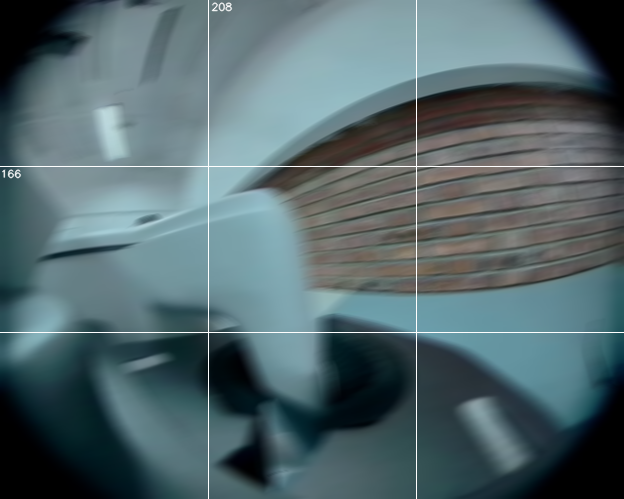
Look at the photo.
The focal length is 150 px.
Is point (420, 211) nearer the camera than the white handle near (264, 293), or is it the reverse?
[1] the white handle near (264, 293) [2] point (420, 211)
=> [1] the white handle near (264, 293)
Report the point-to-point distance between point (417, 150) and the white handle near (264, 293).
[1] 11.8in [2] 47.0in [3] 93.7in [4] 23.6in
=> [4] 23.6in
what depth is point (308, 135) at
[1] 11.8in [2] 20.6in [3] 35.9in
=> [2] 20.6in
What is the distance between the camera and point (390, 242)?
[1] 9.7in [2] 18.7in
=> [2] 18.7in
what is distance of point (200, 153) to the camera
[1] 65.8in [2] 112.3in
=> [1] 65.8in
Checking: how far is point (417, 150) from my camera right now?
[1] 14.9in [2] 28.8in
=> [1] 14.9in
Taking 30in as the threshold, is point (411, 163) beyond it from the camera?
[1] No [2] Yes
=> [1] No
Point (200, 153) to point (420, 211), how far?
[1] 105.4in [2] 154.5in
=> [1] 105.4in
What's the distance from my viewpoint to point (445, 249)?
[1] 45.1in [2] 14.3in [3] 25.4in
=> [2] 14.3in
